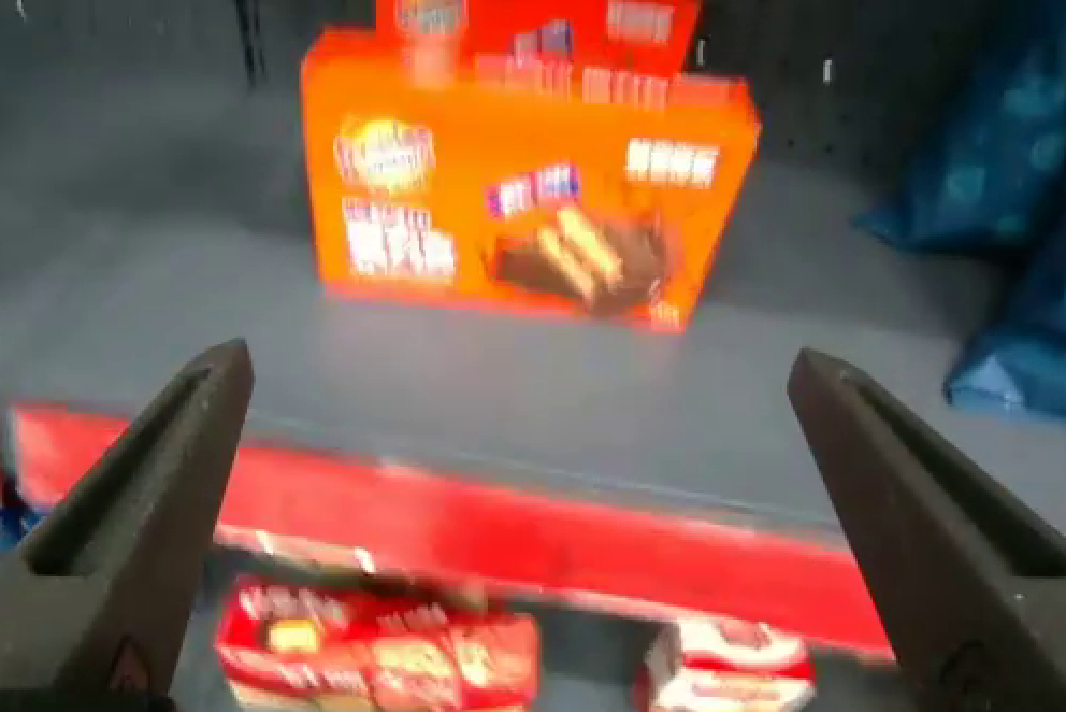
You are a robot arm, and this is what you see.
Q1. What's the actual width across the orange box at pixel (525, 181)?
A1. about 10.6 centimeters

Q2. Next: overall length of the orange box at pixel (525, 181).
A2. about 17.5 centimeters

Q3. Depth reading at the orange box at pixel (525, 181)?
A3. about 28.4 centimeters

